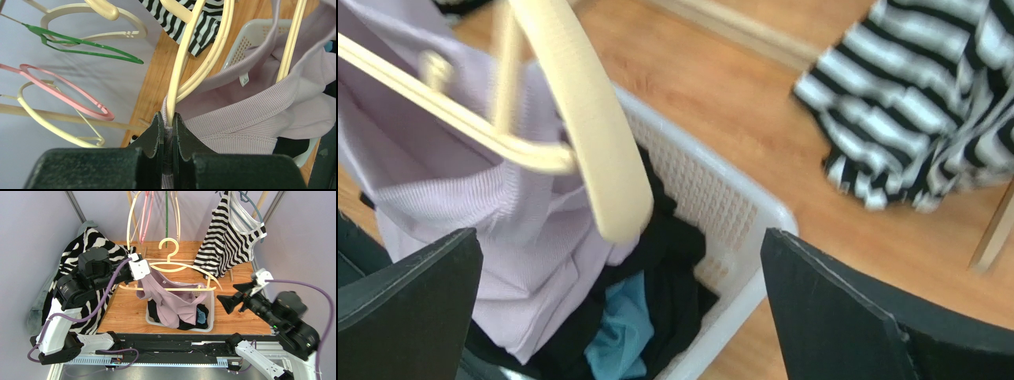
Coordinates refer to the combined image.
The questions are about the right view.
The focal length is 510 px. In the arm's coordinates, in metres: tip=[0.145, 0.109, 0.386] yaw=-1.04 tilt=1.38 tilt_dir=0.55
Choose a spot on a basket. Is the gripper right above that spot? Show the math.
Basket: at (716, 191)
Spot straight below the gripper: (622, 247)
Error right in the image ≈ 0.060 m
Error up in the image ≈ 0.171 m
Image right, in the arm's axes = (cos(yaw), sin(yaw)) = (cos(-1.04), sin(-1.04)) = (0.506, -0.862)
Image up, in the arm's axes = (-sin(yaw), cos(yaw)) = (0.862, 0.506)
Move = error right × image right + error up × image up = 0.060 × (0.506, -0.862) + 0.171 × (0.862, 0.506) = (0.178, 0.035) m
New position = tip + move = (0.145, 0.109) + (0.178, 0.035) = (0.323, 0.144) m
Distance to move = √(0.178² + 0.035²) = 0.181 m
Lined up (within 0.02 m)? 0.181 ≥ 0.02, so no
